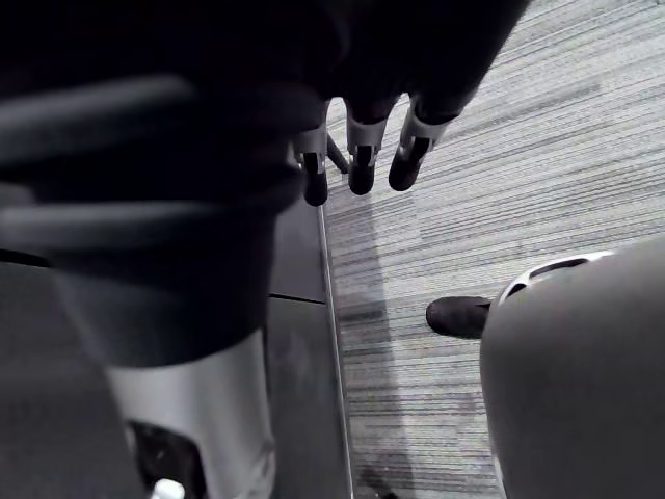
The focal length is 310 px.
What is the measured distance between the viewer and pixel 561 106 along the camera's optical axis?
56.4 centimetres

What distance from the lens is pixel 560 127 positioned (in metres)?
0.56

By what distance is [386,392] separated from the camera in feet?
2.03

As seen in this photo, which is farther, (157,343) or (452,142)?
(452,142)

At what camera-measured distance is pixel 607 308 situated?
5.40 inches

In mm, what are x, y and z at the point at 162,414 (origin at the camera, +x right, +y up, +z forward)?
(-35, -33, 69)

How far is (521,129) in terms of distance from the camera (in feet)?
1.93

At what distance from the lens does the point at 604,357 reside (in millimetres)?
134

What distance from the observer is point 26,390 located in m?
0.13

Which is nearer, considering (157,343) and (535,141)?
(157,343)

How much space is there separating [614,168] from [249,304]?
2.221ft

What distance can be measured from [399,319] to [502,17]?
0.60 metres

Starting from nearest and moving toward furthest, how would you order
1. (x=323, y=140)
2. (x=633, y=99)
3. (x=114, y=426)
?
(x=323, y=140) < (x=114, y=426) < (x=633, y=99)

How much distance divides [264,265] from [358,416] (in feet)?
2.12

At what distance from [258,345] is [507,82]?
74.7 cm

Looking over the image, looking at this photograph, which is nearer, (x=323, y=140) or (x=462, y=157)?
(x=323, y=140)

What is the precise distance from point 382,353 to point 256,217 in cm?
61.9

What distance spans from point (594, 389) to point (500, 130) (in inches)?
23.81

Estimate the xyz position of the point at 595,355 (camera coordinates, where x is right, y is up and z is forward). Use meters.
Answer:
(0.118, -0.041, 0.136)

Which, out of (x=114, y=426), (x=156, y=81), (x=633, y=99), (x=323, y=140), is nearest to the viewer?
(x=156, y=81)

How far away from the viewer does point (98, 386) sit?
0.494ft

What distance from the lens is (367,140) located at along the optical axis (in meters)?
0.15

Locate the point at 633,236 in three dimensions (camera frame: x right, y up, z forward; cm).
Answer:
(48.1, 3.6, 48.4)
